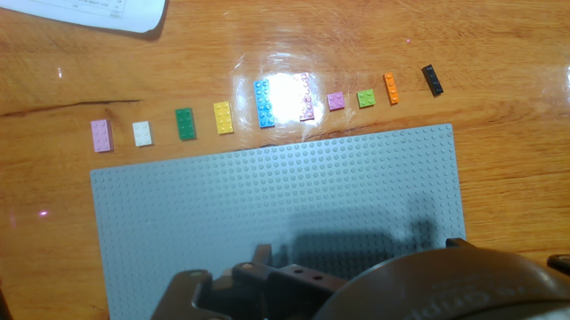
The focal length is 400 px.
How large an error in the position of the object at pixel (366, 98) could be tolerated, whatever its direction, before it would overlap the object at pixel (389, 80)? About 1.4 centimetres.
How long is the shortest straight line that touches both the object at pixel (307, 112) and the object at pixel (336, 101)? About 1.6 centimetres.
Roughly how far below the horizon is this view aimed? About 89°.
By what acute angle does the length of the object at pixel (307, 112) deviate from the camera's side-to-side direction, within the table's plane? About 82°.
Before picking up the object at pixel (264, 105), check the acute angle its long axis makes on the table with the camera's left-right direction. About 80°.
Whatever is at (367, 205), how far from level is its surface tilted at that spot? About 1°.
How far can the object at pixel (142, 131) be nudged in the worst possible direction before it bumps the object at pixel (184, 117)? About 2.8 centimetres.
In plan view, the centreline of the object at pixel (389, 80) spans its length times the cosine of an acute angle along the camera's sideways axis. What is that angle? About 74°.
